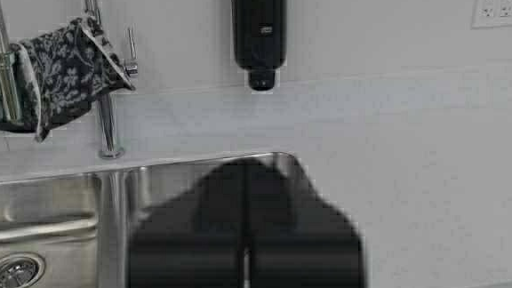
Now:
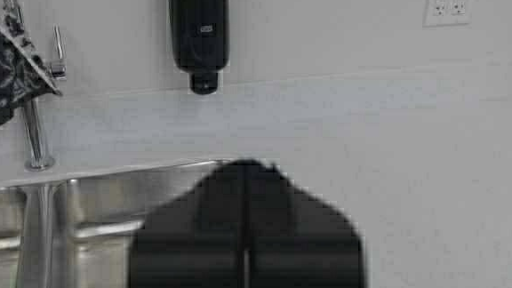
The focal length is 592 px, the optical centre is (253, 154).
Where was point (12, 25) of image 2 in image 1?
[93, 26]
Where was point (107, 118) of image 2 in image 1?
[172, 112]
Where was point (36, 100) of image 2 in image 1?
[111, 93]
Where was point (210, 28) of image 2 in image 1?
[269, 29]
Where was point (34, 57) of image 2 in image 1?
[112, 55]
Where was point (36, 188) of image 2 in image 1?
[108, 174]
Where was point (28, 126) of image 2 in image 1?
[102, 119]
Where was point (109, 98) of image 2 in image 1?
[175, 94]
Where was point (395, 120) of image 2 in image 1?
[443, 118]
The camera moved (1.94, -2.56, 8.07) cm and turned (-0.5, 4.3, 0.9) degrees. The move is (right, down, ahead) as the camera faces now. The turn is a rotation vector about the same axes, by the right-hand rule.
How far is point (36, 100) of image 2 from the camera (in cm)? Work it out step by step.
Match in image 1: (111, 93)
Lens distortion: small
With the camera's turn undone = (111, 93) rotated by (0.5, -4.3, -0.9) degrees = (62, 89)
Parallax in x = 62 - 36 = 26 px
Pixels from centre = 62 - 253 = -191 px
Depth = (focal length × move right - pixels from centre × move ahead) / parallax = (592 × 1.94 - (-191) × 8.07) / 26 = (1148.48 - (-1541.37)) / 26 = 2689.85 / 26 = 103.5 cm
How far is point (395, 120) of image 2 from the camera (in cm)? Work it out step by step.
Match in image 1: (443, 118)
Lens distortion: small
With the camera's turn undone = (443, 118) rotated by (0.5, -4.3, -0.9) degrees = (395, 111)
Parallax in y = 111 - 120 = -9 px, too small to triangulate
Depth ≈ 124.1 cm
